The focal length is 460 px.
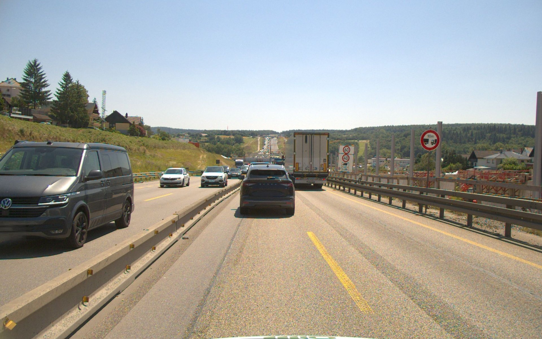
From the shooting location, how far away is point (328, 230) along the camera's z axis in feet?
37.3

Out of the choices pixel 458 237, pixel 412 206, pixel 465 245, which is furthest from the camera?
pixel 412 206

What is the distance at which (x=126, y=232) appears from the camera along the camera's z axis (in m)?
10.6

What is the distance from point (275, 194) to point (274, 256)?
6134 mm

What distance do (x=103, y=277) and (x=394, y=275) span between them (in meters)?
4.05

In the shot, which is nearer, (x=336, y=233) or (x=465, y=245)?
(x=465, y=245)

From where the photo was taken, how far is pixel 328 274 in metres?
6.65

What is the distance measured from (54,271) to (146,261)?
1.29 metres

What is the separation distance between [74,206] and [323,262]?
4.83 meters

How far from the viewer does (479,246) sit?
925 cm

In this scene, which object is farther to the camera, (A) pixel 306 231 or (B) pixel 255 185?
(B) pixel 255 185

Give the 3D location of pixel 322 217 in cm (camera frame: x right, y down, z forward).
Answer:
(148, 152, 1418)

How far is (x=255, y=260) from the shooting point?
761cm

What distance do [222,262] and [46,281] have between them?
8.35 feet

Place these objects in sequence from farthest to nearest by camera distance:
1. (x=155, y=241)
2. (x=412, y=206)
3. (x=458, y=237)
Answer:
(x=412, y=206), (x=458, y=237), (x=155, y=241)

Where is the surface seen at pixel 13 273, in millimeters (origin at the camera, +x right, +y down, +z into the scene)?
(-3755, 1462, 6527)

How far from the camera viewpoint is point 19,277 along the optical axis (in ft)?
20.7

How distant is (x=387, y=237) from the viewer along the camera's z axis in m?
10.3

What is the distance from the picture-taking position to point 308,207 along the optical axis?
17948 millimetres

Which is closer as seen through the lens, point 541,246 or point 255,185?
point 541,246

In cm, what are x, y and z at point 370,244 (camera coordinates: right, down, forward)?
(195, 152, 939)

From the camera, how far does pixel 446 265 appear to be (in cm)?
735

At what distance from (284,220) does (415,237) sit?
161 inches
